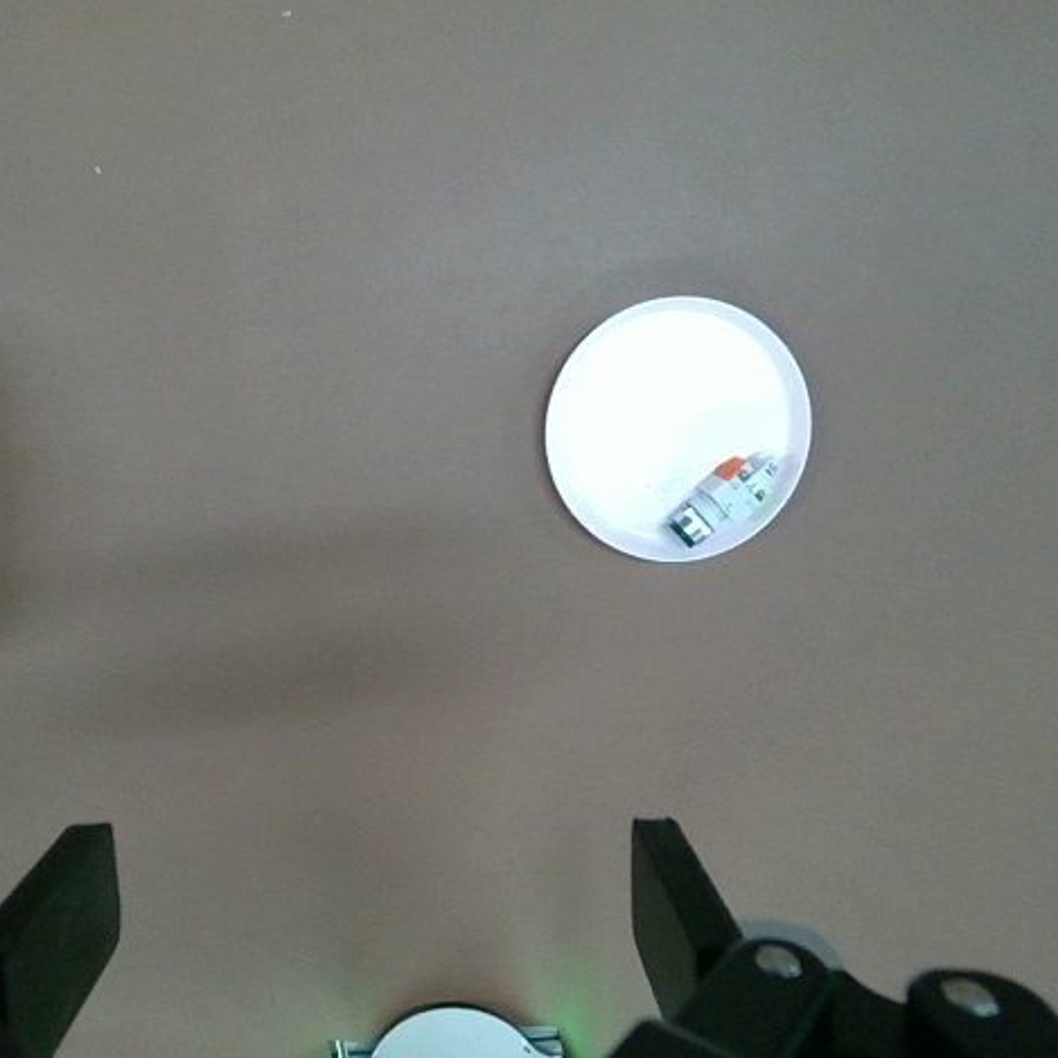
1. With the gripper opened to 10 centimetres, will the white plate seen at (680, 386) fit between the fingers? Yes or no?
no
